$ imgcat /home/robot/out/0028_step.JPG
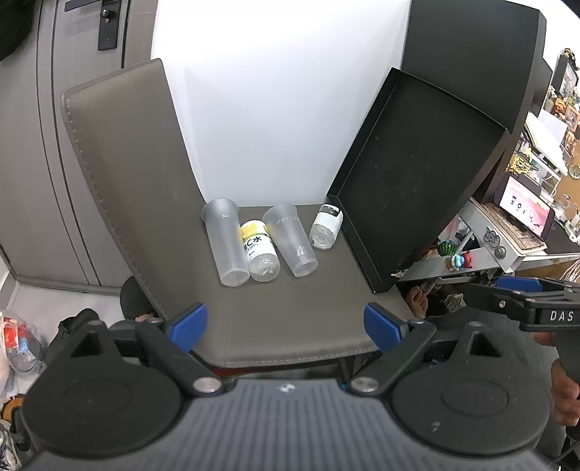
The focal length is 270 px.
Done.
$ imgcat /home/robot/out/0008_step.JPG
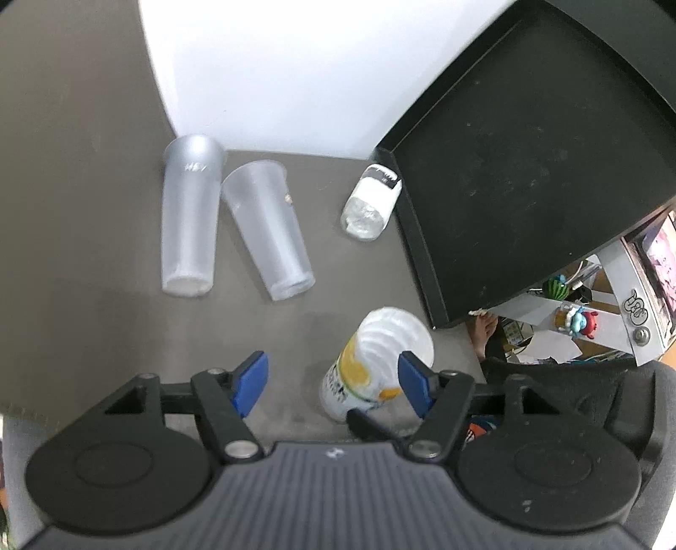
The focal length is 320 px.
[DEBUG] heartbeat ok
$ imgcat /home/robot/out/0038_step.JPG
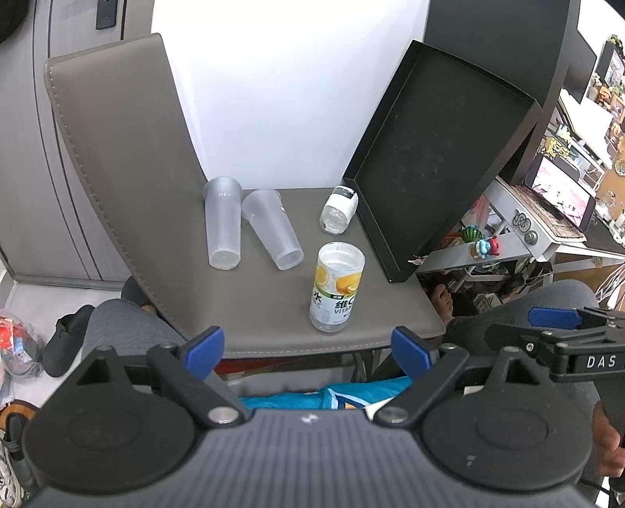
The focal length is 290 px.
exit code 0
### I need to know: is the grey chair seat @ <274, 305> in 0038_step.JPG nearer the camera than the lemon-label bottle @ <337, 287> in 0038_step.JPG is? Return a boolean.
false

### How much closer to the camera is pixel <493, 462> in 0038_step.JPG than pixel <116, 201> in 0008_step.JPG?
19.5 centimetres

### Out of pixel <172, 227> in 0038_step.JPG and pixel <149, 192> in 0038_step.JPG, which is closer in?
pixel <149, 192> in 0038_step.JPG

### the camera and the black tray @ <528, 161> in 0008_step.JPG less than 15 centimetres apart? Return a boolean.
false

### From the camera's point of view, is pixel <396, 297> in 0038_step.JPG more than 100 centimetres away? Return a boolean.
false

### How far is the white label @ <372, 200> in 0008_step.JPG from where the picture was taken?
approximately 39.0 centimetres

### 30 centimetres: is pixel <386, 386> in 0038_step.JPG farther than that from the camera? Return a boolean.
true

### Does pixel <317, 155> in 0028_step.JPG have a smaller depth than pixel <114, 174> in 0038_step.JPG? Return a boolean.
false

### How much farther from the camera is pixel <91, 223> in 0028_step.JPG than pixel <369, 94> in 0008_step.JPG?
25.8 centimetres

